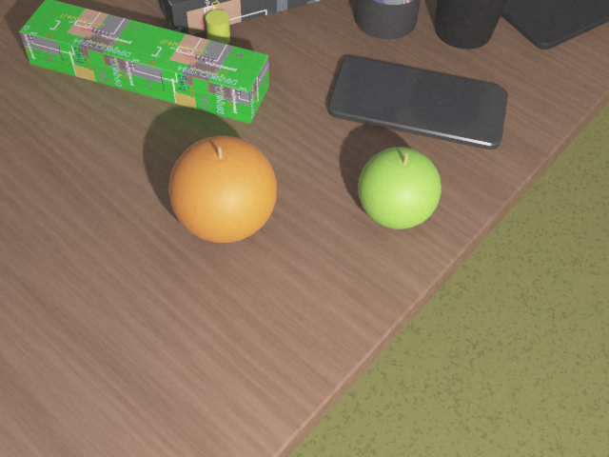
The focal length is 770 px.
Prompt: Does the cylinder at column 218, row 27 sit beyond the 30 cm mark from the camera? (yes/no)
Response: Yes

Prompt: Please tell me the depth of the box at column 147, row 59 as seen from the camera. [centimeters]
Response: The box at column 147, row 59 sits about 63 cm away.

Prompt: Which lies at a shorter distance from the camera: pixel column 508, row 286 or pixel column 136, row 5?
Response: Pixel column 136, row 5 is closest.

Prompt: Please tell me whether the phone at column 420, row 103 or pixel column 307, row 452 is farther from the camera.
Response: Pixel column 307, row 452 is farther.

Prompt: What distance is pixel column 161, row 14 from the camera at? [centimeters]
Response: Depth: 72 cm.

Prompt: Estimate how far from the lens pixel column 384, row 29 is. [centimeters]
Response: Roughly 71 cm from the viewpoint.

Prompt: What is the distance between the camera and pixel column 129, row 38? [centimeters]
Response: I'd estimate 65 cm.

Prompt: What is the depth value of pixel column 73, row 69? [centimeters]
Response: Its depth is about 67 cm.

